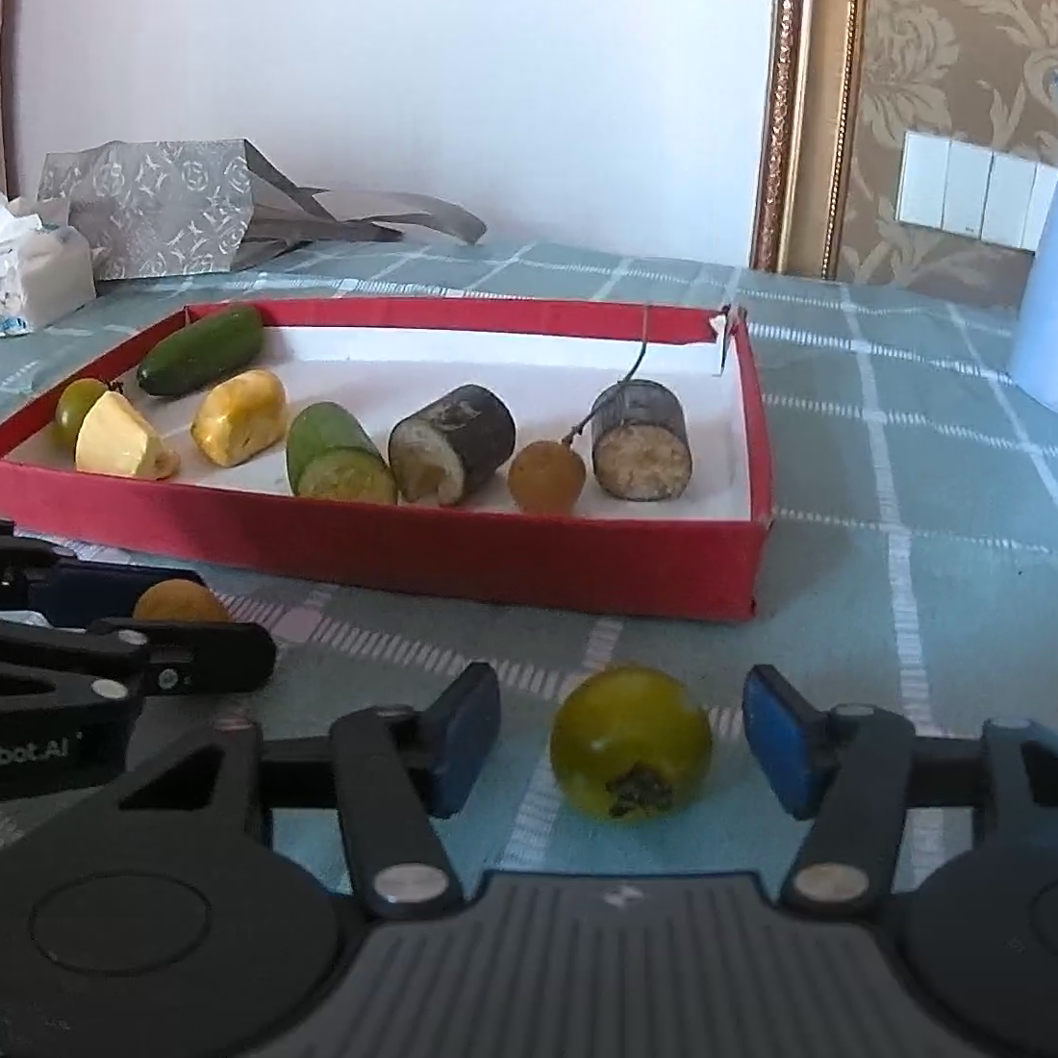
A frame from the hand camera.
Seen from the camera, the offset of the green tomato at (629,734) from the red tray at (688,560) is 17 millimeters to the left, 29 millimeters down and 59 millimeters back.
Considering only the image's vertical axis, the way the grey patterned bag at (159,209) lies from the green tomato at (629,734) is up.
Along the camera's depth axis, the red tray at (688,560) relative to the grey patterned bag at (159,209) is closer.
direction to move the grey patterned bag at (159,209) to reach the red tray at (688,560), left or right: right
